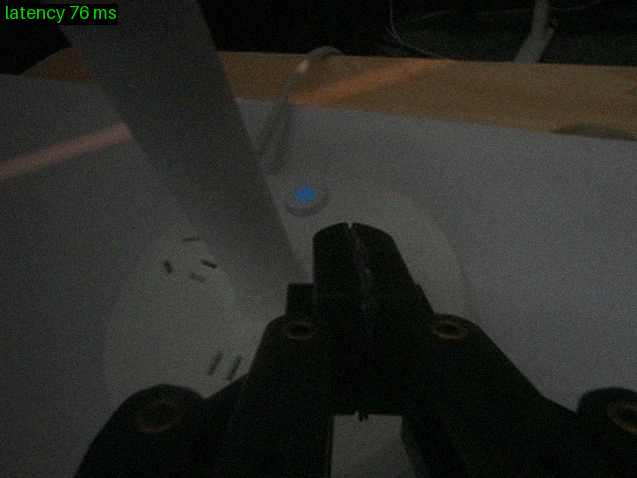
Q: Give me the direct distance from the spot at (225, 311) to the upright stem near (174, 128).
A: 6.9 cm
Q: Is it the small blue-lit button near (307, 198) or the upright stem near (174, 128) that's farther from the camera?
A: the small blue-lit button
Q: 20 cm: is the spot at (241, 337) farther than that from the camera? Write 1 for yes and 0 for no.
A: 0
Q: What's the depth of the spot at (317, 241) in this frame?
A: 10.2 cm
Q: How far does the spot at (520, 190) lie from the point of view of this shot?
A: 18.7 cm
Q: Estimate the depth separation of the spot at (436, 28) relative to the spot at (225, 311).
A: 139.6 cm
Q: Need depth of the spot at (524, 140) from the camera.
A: 20.9 cm
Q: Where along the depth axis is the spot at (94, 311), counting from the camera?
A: 18.7 cm
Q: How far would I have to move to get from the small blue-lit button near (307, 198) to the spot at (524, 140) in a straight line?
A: 11.7 cm
